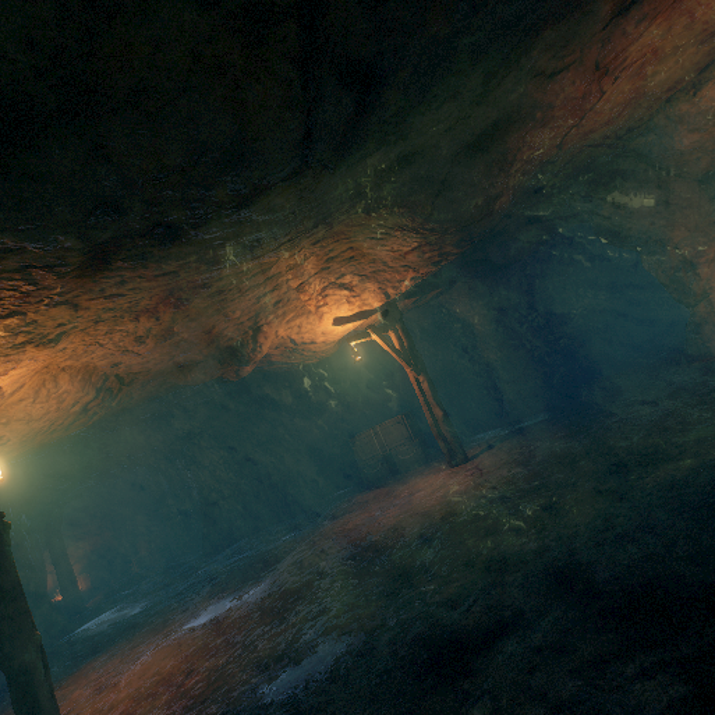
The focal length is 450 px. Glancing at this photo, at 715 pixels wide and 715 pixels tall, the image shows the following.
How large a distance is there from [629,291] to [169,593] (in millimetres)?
20320

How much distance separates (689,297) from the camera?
9896 millimetres

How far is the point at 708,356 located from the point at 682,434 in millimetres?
4780

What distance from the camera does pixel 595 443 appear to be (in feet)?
24.9

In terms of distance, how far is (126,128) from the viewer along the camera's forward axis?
313 cm

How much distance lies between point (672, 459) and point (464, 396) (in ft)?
38.2

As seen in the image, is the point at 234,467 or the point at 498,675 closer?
the point at 498,675

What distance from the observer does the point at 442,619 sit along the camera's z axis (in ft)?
14.8

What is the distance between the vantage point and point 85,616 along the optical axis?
16220 millimetres

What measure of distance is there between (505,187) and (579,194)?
154 inches

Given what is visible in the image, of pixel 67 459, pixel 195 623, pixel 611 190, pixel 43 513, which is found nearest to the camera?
pixel 195 623

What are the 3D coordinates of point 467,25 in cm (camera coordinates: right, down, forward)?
(98, -294, 372)

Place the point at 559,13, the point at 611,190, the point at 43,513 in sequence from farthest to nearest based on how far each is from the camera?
the point at 43,513
the point at 611,190
the point at 559,13

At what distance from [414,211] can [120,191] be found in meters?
4.63

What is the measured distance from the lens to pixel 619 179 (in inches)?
382

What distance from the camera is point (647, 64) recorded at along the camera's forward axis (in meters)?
6.13

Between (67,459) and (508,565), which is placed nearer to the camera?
(508,565)

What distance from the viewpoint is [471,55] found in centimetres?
430

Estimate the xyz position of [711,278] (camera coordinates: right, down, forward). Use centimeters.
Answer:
(771, -173, 908)

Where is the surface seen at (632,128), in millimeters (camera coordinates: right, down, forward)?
(5620, -4679, 8471)

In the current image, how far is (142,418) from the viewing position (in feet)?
51.5

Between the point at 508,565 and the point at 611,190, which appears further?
the point at 611,190

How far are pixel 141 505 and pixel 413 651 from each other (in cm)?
2393
